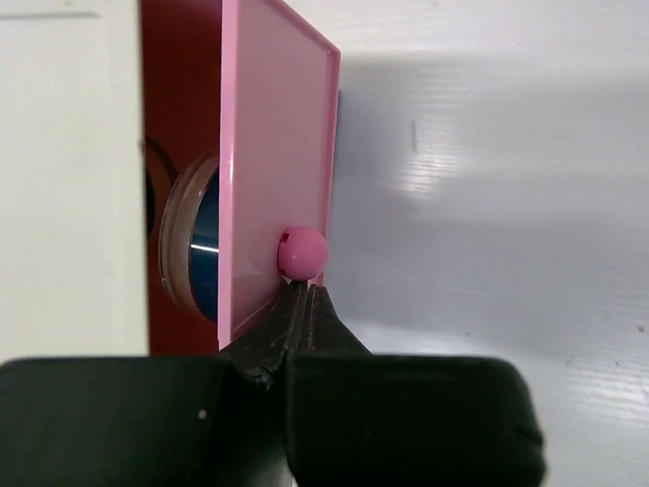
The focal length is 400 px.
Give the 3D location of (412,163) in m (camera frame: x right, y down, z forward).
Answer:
(0.052, -0.049, 0.236)

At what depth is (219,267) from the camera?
11.2cm

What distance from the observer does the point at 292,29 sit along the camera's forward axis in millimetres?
126

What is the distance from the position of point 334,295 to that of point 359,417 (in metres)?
0.240

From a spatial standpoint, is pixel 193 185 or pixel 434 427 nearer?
pixel 434 427

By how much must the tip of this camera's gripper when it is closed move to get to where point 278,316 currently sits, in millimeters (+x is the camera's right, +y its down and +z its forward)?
(-6, 2, -44)

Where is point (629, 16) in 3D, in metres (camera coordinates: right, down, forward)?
(0.146, -0.110, 0.189)

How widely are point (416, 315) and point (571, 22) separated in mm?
177

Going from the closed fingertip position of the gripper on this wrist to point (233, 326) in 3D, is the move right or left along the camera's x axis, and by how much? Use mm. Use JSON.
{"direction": "left", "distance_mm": 20}

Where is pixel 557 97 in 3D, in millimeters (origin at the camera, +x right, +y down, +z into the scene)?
(121, -78, 205)

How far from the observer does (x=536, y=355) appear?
0.233 meters

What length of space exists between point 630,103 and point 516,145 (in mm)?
53

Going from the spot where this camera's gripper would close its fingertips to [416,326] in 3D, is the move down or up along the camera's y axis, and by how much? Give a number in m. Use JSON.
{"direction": "down", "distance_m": 0.034}

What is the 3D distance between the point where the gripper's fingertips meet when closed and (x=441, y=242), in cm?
11.9

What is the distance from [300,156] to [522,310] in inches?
6.60

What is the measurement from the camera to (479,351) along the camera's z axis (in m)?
0.244

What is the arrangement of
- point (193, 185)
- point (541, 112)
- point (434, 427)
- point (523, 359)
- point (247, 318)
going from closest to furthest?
point (434, 427), point (247, 318), point (193, 185), point (541, 112), point (523, 359)

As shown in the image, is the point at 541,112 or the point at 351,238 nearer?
the point at 541,112

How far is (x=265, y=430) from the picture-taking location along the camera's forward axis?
57mm

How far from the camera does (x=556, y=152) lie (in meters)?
0.210

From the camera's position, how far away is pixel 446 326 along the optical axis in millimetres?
248

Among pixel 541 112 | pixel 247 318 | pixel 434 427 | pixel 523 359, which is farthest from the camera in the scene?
pixel 523 359

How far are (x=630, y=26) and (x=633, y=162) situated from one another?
0.211ft

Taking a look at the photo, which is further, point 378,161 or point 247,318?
point 378,161

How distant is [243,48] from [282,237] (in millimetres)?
60

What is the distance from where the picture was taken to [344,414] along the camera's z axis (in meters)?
0.031

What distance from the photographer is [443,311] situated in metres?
0.247
